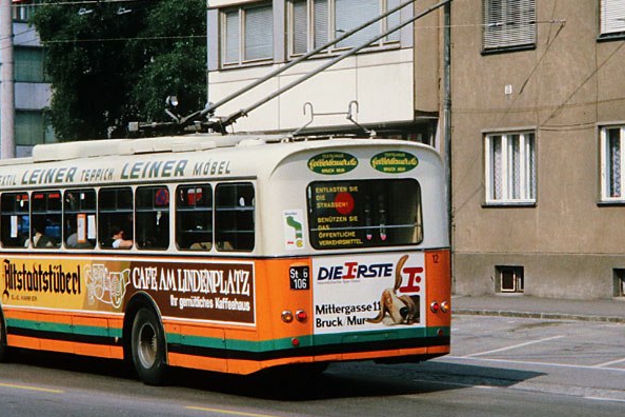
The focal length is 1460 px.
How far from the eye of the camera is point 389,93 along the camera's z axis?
108 ft

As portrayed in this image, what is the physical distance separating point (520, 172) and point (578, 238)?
231cm

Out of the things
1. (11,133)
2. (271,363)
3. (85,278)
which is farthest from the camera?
(11,133)

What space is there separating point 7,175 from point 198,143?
14.0 ft

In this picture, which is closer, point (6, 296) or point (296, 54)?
point (6, 296)

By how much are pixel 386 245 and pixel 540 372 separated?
3.31 m

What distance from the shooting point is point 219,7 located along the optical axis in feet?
123

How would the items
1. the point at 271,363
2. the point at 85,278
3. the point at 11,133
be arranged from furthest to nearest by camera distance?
the point at 11,133 > the point at 85,278 > the point at 271,363

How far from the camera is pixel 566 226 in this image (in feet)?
97.3

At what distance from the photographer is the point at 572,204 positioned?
29.6 meters

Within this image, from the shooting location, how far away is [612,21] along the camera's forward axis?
2888 cm

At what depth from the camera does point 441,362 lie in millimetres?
19326

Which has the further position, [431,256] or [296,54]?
[296,54]

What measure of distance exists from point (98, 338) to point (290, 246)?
3.83 metres

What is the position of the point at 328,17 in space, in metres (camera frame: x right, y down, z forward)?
(0.38, -4.50, 34.44)

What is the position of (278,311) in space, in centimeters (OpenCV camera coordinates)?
(-35, 105, 1505)

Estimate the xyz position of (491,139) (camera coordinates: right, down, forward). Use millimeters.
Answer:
(3855, -1482, 31572)

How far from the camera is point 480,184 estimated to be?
3174 cm

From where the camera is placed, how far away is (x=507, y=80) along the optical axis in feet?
101

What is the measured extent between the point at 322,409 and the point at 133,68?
1738 inches

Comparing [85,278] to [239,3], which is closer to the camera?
[85,278]

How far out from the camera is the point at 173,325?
16.5 meters

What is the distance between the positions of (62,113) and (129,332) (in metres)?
42.9
